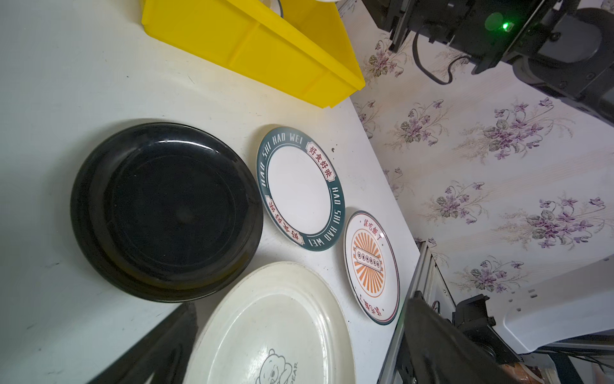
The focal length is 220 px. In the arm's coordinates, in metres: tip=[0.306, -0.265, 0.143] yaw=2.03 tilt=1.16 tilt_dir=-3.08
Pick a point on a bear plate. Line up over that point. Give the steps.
Bear plate: at (275, 315)
Where the gripper would land: (203, 321)
Gap right in the picture ≈ 0.084 m
Gap up in the picture ≈ 0.006 m
Picture right, in the arm's axes = (cos(yaw), sin(yaw)) = (cos(2.03), sin(2.03)) = (-0.443, 0.896)
Picture up, in the arm's axes = (-sin(yaw), cos(yaw)) = (-0.896, -0.443)
Move = gap right * picture right + gap up * picture up = 0.084 * (-0.443, 0.896) + 0.006 * (-0.896, -0.443) = (-0.043, 0.073) m
Goal = tip + move = (0.306, -0.265) + (-0.043, 0.073) = (0.263, -0.192) m
Length of the move = sqrt((-0.043)^2 + 0.073^2) = 0.085 m
Lined up to begin with (within 0.02 m)? 0.085 >= 0.02, so no
